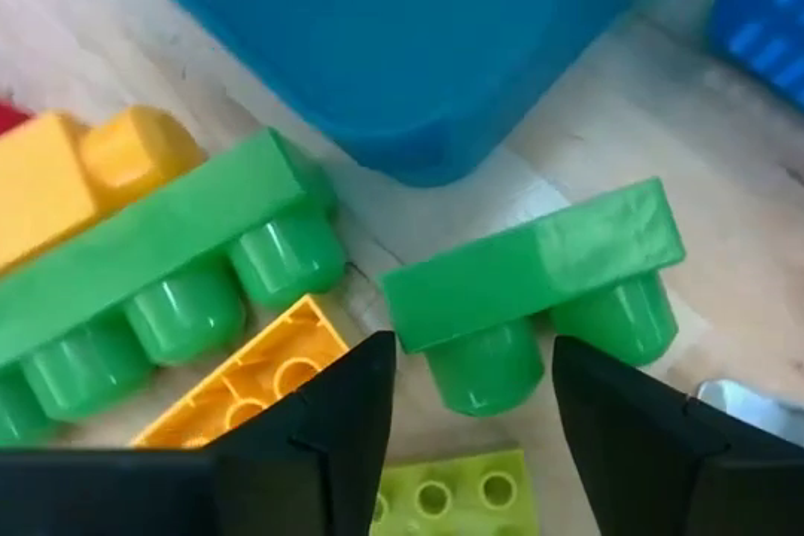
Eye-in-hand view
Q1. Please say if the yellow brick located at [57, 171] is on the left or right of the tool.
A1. left

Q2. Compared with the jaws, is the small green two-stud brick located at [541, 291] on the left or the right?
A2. right

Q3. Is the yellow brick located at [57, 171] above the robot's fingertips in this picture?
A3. yep

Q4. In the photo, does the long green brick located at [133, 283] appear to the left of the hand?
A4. yep

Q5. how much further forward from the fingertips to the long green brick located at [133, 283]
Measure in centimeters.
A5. 1.2

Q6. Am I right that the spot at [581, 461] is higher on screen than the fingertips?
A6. nope

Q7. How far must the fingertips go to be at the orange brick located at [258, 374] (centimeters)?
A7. 5.5

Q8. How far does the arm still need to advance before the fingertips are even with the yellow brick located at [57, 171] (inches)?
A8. 1.1

